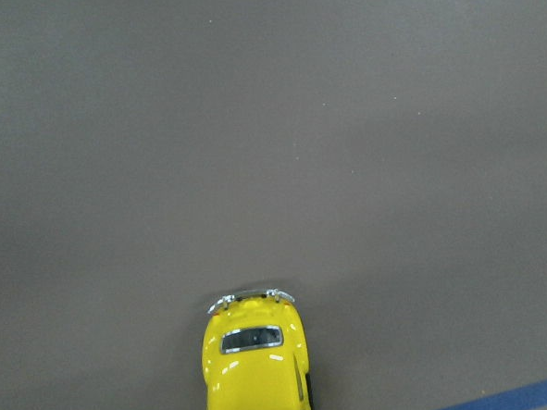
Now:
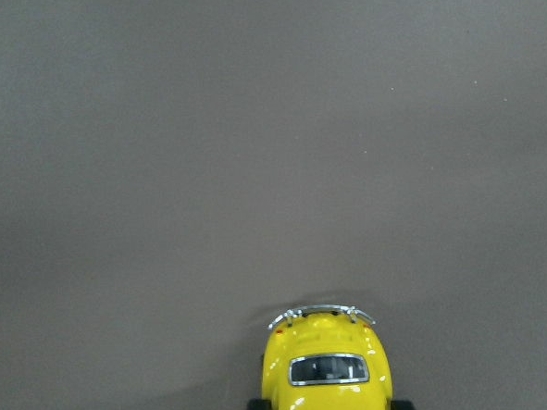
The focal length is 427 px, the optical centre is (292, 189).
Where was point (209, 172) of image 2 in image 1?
[166, 177]
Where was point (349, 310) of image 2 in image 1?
[273, 292]
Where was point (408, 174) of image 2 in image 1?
[335, 180]
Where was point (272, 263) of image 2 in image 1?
[215, 253]
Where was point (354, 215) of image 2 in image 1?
[287, 214]
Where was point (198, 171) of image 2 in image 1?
[157, 176]
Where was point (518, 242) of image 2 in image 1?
[424, 238]
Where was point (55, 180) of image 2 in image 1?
[36, 183]
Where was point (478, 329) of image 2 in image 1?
[384, 309]
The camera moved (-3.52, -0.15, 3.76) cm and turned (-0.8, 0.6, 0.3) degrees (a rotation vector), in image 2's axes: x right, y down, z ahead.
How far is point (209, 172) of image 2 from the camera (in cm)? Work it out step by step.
Match in image 1: (166, 177)
Lens distortion: small
Without the rotation = (166, 177) rotated by (0.8, -0.6, -0.3) degrees = (161, 172)
Parallax in x = 161 - 209 = -48 px
Pixels from centre = 161 - 292 = -131 px
Depth = (focal length × move right - pixels from centre × move ahead) / parallax = (427 × (-3.52) - (-131) × 3.76) / (-48) = (-1503.04 - (-492.56)) / (-48) = -1010.48 / (-48) = 21.1 cm
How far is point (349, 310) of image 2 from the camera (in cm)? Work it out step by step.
Match in image 1: (273, 292)
Lens distortion: small
Without the rotation = (273, 292) rotated by (0.8, -0.6, -0.3) degrees = (269, 286)
Parallax in x = 269 - 349 = -80 px
Pixels from centre = 269 - 292 = -23 px
Depth = (focal length × move right - pixels from centre × move ahead) / parallax = (427 × (-3.52) - (-23) × 3.76) / (-80) = (-1503.04 - (-86.48)) / (-80) = -1416.56 / (-80) = 17.7 cm
